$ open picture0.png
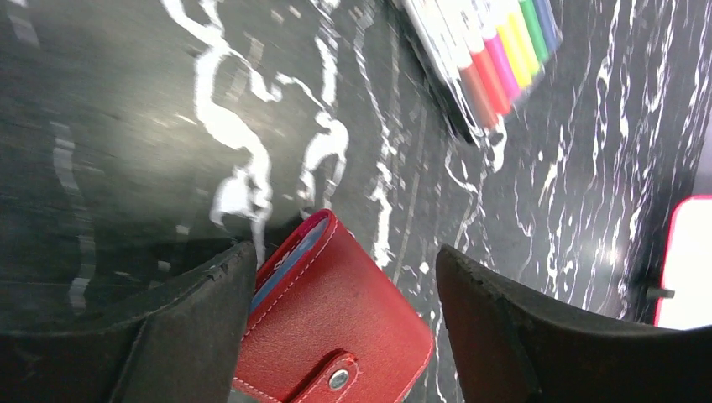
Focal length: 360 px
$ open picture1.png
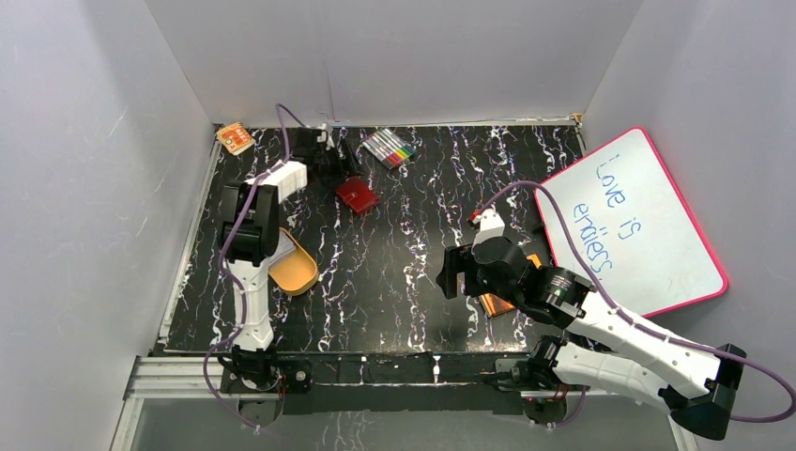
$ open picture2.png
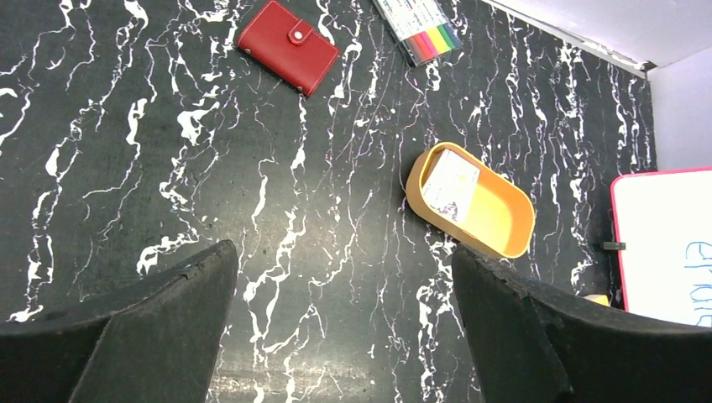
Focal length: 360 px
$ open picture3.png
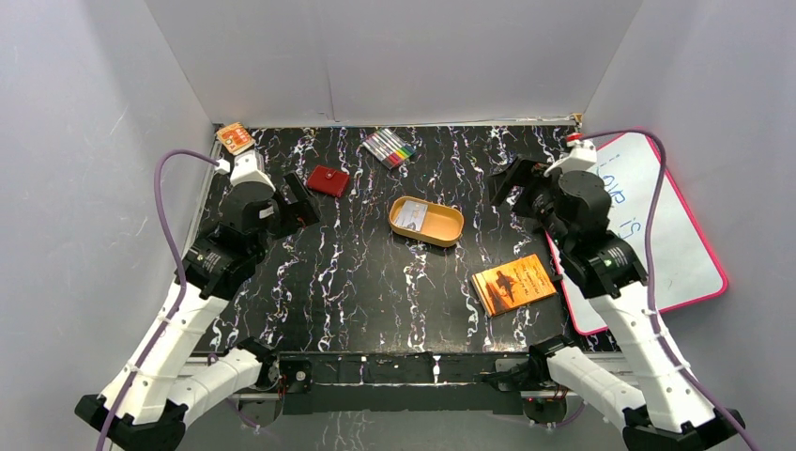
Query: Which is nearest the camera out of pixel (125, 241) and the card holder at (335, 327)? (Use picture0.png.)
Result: Pixel (125, 241).
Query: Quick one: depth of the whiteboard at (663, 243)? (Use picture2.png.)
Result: 56.8 cm.
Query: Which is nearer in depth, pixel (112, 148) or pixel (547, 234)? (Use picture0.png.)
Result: Pixel (112, 148).
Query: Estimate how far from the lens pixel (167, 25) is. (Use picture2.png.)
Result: 40.5 cm.
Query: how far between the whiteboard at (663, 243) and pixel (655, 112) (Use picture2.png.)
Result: 36.3 cm.
